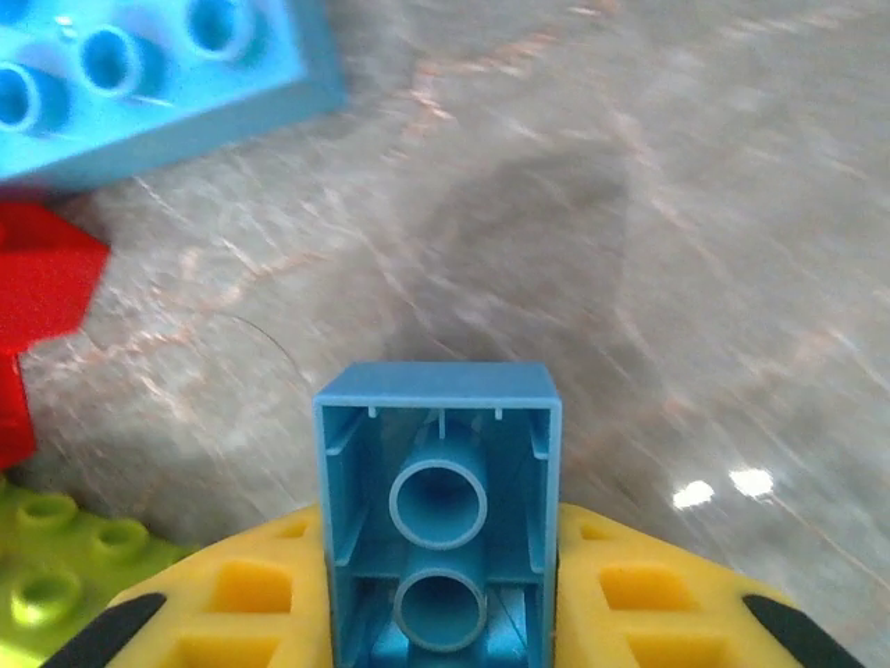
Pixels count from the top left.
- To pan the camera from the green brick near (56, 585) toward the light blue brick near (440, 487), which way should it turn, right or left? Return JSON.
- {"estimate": "right"}
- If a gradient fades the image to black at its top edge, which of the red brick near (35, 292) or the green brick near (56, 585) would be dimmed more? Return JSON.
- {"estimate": "the red brick"}
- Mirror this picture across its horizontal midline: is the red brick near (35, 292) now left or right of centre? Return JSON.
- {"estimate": "left"}
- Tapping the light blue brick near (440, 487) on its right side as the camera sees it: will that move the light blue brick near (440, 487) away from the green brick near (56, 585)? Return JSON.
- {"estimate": "no"}
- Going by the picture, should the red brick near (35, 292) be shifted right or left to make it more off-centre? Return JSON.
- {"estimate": "left"}
